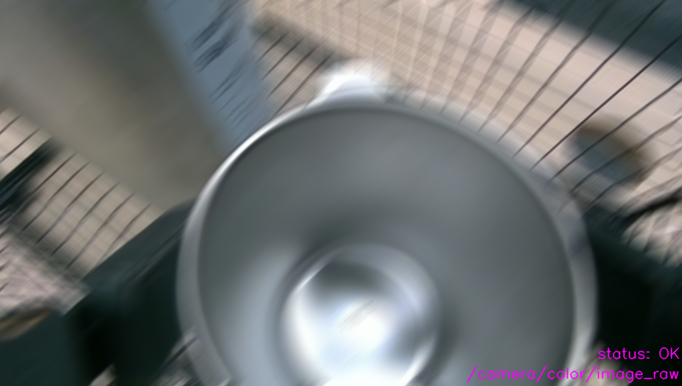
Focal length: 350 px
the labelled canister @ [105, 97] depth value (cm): 8.8
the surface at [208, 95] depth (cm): 10.5
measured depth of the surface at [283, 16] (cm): 26.4
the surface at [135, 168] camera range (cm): 11.7
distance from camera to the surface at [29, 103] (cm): 8.8
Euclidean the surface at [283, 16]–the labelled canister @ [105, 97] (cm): 20.8
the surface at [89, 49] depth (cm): 7.6
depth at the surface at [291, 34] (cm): 25.4
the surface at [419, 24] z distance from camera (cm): 26.3
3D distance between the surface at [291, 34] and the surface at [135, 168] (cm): 17.7
